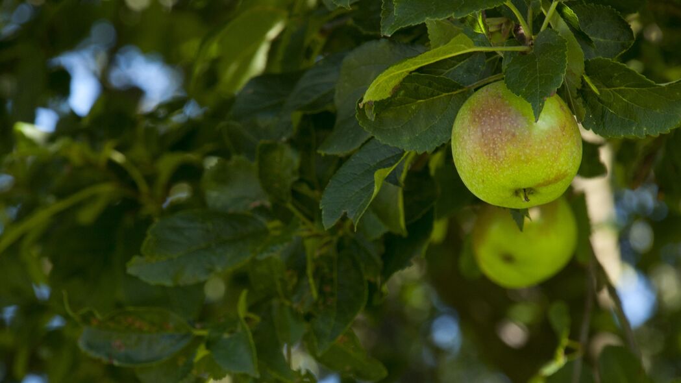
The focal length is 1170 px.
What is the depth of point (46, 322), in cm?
97.7
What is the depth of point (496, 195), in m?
0.554
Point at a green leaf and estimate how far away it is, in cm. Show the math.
Location: (195, 247)
Opposite edges: (127, 265), (265, 228)
Apparent span = sqrt((265 - 127)**2 + (265 - 228)**2) = 143 px
Actual span ~ 8.5 cm
Depth = focal length * actual span / apparent span = 1170 * 8.5 / 143 = 69.5 cm
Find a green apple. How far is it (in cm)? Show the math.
Location: (515, 148)
Opposite edges: (454, 124), (575, 171)
Apparent span = sqrt((575 - 454)**2 + (171 - 124)**2) = 130 px
Actual span ~ 6.0 cm
Depth = focal length * actual span / apparent span = 1170 * 6.0 / 130 = 54.0 cm
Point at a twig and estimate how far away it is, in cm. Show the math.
Location: (620, 311)
Opposite edges: (594, 257), (639, 359)
Apparent span = sqrt((639 - 594)**2 + (359 - 257)**2) = 111 px
Actual span ~ 7.7 cm
Depth = focal length * actual span / apparent span = 1170 * 7.7 / 111 = 81.2 cm
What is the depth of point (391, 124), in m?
0.565
